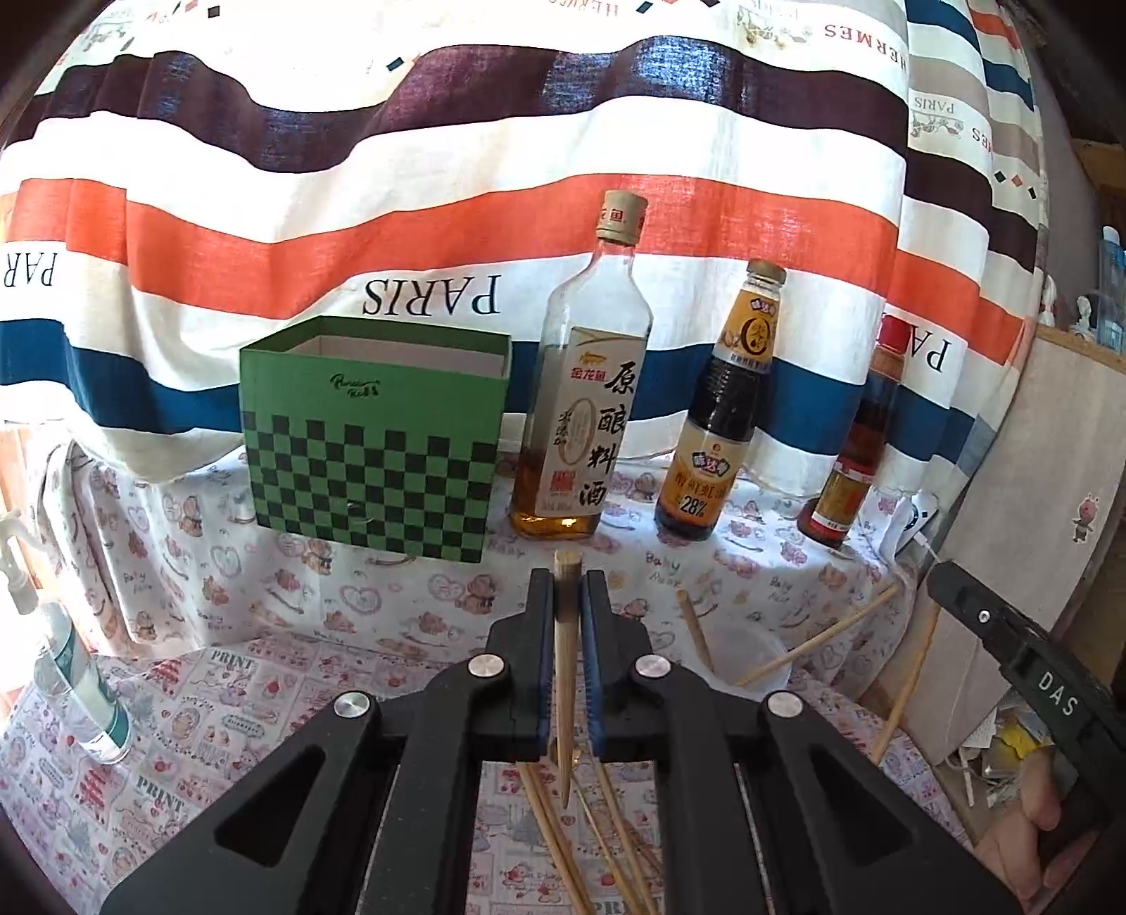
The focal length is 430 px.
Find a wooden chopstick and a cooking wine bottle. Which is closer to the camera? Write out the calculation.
Wooden chopstick: pixel (564, 676), depth ≈ 12.4 cm
Cooking wine bottle: pixel (583, 416), depth ≈ 28.8 cm
Depths: 12.4 < 28.8
Closer to the camera: wooden chopstick
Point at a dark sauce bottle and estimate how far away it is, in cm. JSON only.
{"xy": [717, 421], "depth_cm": 32.9}
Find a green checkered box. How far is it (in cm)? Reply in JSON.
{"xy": [372, 437], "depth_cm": 23.9}
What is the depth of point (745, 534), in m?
0.40
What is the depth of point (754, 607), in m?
0.37
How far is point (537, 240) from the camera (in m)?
0.29
